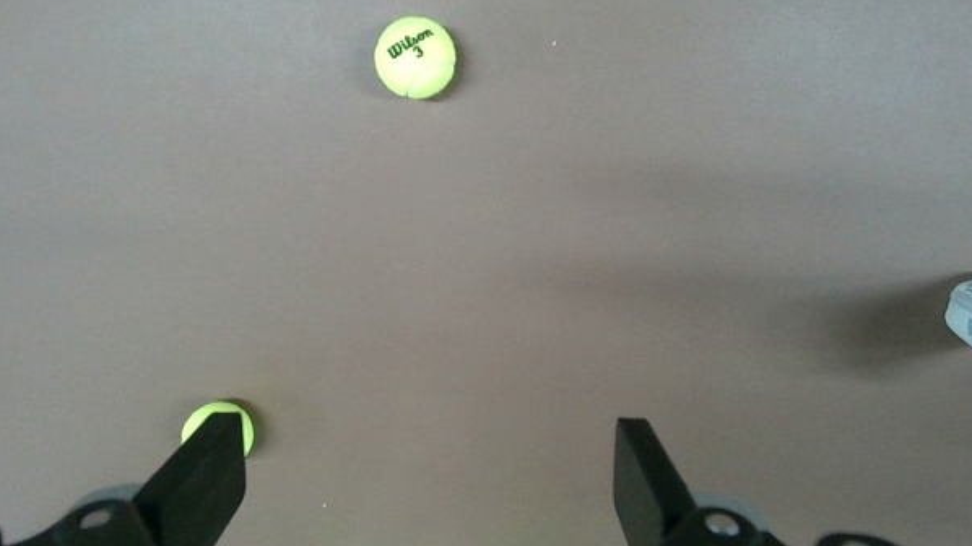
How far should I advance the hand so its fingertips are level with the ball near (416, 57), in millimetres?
365 mm
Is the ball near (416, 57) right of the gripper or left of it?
left
